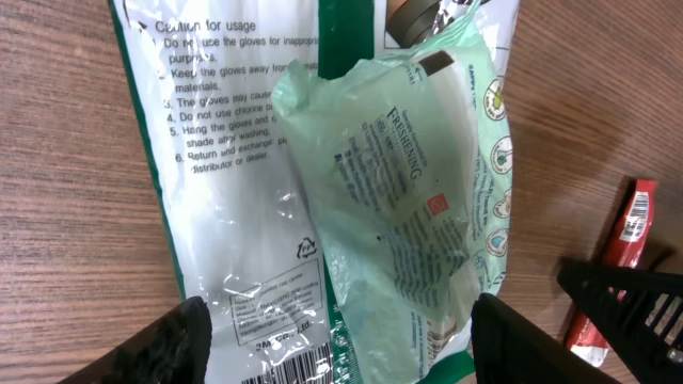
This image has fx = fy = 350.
Operator: In the direction the gripper is pointing, how far off is the red snack packet seen at (587, 342)?
(a) 1.4 inches
(b) 4.1 inches
(c) 0.8 inches
(d) 2.4 inches
Robot: b
Operator: What horizontal-and-vertical displacement aligns the gripper with the red snack packet seen at (587, 342)?
(a) left by 6.9 inches, down by 5.3 inches
(b) left by 6.9 inches, up by 5.3 inches
(c) right by 6.9 inches, up by 5.3 inches
(d) right by 6.9 inches, down by 5.3 inches
Robot: d
Operator: I'm aiming for the barcode seen at (636, 219): left or right from here?
(a) left
(b) right
Robot: b
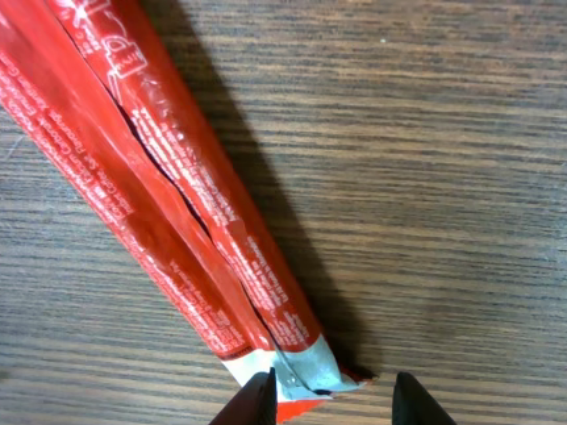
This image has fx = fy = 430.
Operator: What horizontal-and-vertical displacement aligns the gripper with the red snack packet seen at (5, 34)?
(a) left by 2.0 inches, up by 2.8 inches
(b) right by 2.0 inches, down by 2.8 inches
(c) left by 2.0 inches, down by 2.8 inches
(d) right by 2.0 inches, up by 2.8 inches
Robot: a
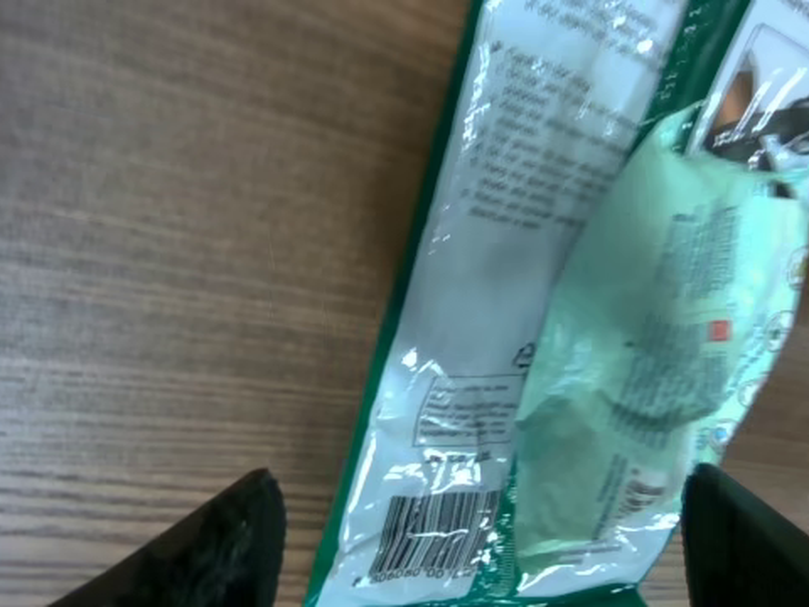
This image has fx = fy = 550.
Operator: What horizontal-and-vertical displacement aligns the gripper with the barcode seen at (437, 525)?
(a) left by 0.5 inches, up by 2.3 inches
(b) left by 0.5 inches, down by 2.3 inches
Robot: b
